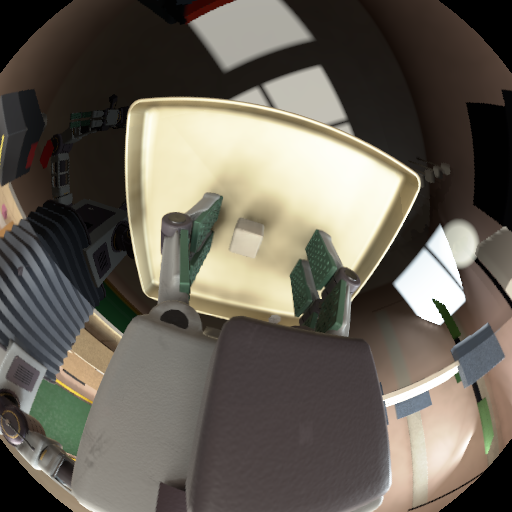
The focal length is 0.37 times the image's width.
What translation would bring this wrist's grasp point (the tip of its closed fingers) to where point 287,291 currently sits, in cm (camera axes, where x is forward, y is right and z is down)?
(4.3, 2.8, 3.9)

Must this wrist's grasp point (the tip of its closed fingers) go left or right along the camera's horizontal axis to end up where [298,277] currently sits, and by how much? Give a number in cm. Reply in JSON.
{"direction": "right", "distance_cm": 3.1}

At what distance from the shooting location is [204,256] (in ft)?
0.46

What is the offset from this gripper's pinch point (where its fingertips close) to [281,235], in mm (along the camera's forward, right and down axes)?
(8, 17, -11)

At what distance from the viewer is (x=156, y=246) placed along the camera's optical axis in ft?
0.52

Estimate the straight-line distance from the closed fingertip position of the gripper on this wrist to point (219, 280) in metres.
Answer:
0.06

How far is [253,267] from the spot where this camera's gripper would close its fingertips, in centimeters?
3.3

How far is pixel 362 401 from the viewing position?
2.1 cm

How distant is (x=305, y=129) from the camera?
0.317 feet

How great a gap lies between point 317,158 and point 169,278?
110 millimetres

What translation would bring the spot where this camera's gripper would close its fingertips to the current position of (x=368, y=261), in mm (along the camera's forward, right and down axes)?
(4, 92, 9)

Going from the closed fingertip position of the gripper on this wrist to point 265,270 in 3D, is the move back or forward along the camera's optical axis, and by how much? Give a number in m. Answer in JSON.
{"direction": "forward", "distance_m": 0.030}

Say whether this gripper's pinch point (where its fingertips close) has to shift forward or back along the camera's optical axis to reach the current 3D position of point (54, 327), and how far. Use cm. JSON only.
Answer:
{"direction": "forward", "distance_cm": 17.6}

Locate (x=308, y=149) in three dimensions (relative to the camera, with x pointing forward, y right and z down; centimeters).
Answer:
(10.5, 3.4, -6.8)

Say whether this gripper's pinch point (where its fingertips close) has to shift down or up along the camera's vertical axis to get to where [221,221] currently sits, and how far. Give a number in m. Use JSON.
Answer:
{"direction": "up", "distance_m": 0.022}

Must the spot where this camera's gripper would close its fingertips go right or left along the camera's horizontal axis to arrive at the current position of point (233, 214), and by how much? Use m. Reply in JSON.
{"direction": "left", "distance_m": 0.019}

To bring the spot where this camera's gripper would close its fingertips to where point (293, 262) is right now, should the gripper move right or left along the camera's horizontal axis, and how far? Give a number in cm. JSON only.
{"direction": "right", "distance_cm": 3.0}

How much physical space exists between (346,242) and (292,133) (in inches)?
3.67

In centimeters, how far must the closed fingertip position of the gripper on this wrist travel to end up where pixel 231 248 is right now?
2.0

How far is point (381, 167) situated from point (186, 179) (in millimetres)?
141
